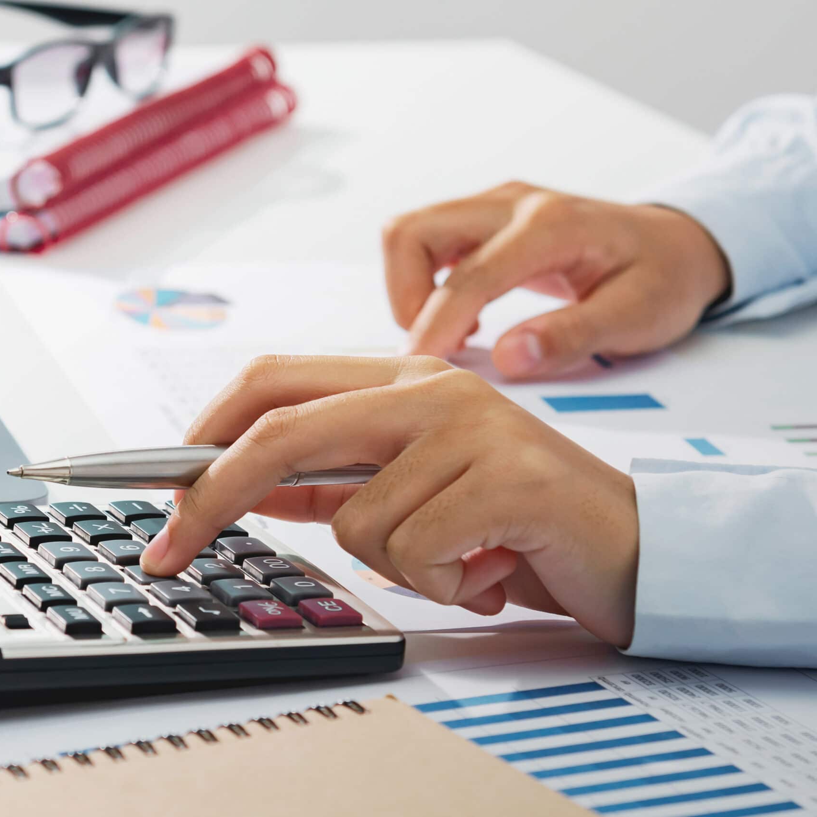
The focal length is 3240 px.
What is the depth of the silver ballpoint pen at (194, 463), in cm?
100.5
